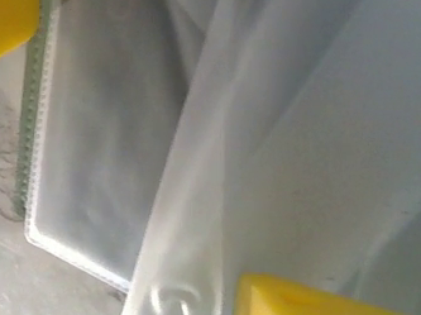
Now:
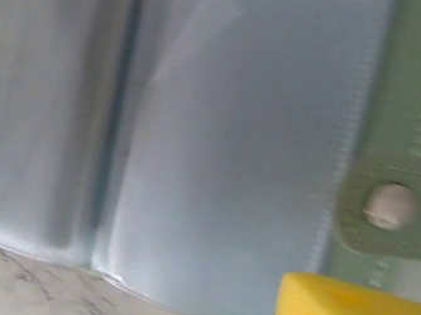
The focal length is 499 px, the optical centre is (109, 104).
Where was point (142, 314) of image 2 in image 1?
out of view
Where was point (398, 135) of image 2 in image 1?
out of view
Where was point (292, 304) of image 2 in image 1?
on the gripper
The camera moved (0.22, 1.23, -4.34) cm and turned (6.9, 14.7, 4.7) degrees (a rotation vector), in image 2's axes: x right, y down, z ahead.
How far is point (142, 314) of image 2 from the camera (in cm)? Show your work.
Match in image 1: out of view, so can't triangulate
Estimated depth ≈ 15.8 cm
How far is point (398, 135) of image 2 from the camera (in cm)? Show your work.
Match in image 1: out of view, so can't triangulate
Estimated depth ≈ 12.2 cm
